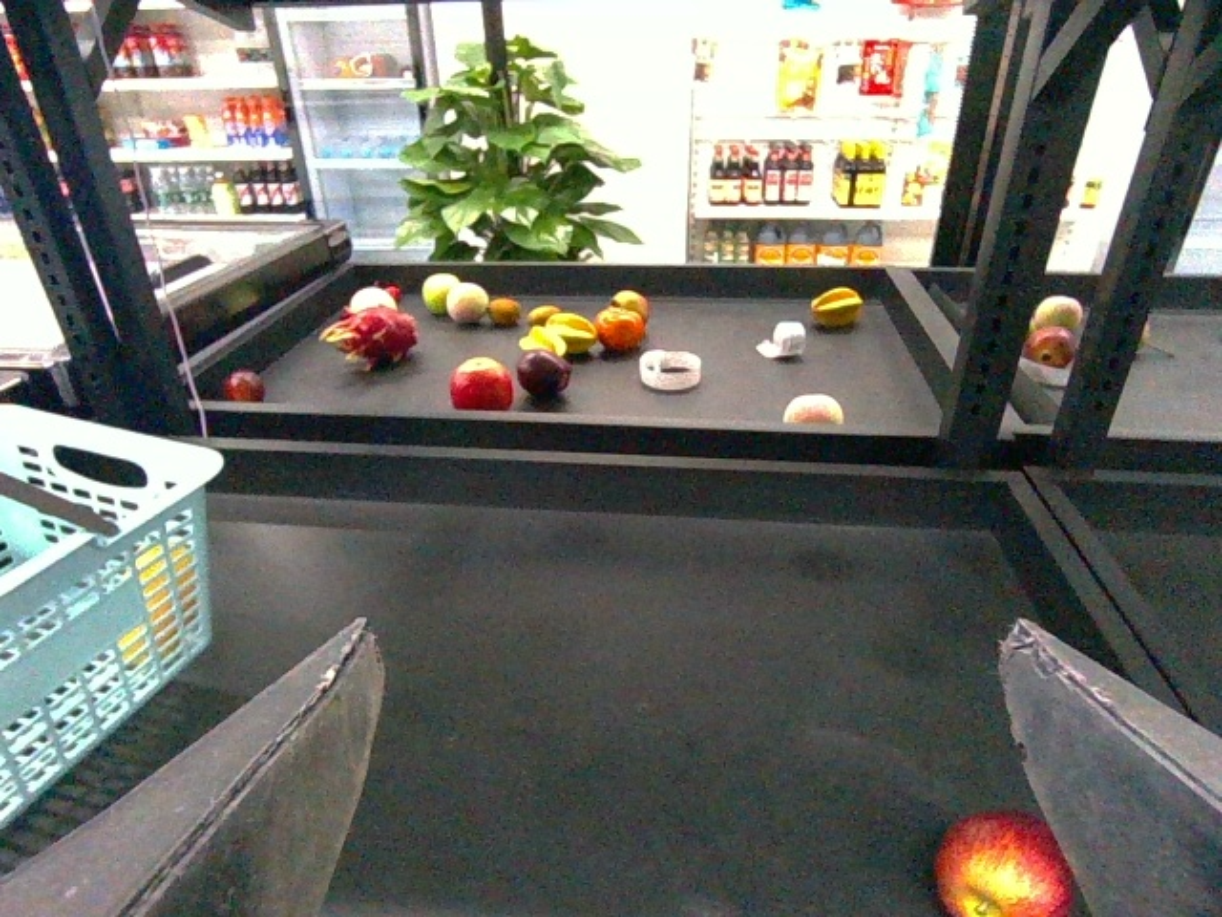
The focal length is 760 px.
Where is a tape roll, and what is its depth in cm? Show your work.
Location: (669, 371)
Endpoints: (640, 370), (699, 370)
Apparent size = 699 - 640 = 59 px
Physical size ≈ 9.4 cm
Distance = focal length · physical size / apparent size = 760 · 9.4 / 59 = 121.1 cm
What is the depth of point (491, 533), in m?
0.88
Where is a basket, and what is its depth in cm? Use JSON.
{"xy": [104, 612], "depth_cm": 54.8}
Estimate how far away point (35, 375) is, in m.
0.94
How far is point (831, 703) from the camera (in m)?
0.66
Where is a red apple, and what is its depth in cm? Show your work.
Location: (482, 383)
Endpoints: (451, 383), (512, 383)
Apparent size = 512 - 451 = 61 px
Physical size ≈ 8.8 cm
Distance = focal length · physical size / apparent size = 760 · 8.8 / 61 = 109.6 cm
